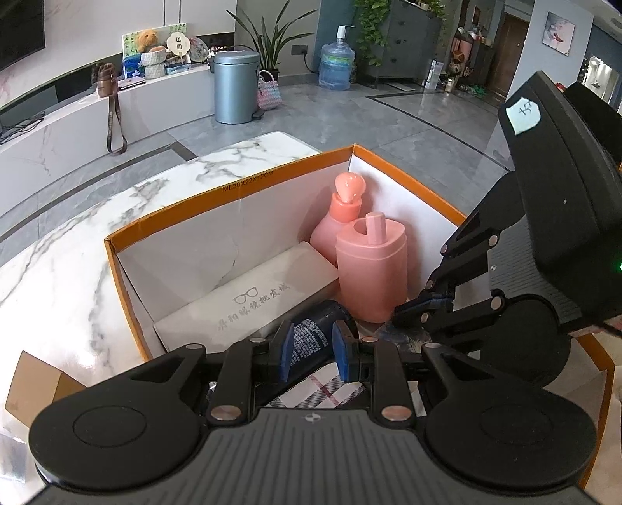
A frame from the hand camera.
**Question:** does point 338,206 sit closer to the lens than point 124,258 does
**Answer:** no

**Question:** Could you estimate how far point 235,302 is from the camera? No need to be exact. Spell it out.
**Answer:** eight inches

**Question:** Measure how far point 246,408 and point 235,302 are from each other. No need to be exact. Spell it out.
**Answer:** six inches

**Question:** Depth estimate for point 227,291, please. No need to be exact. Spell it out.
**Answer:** eight inches

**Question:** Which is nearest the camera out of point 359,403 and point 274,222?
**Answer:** point 359,403

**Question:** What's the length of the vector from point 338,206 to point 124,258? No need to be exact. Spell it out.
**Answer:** six inches

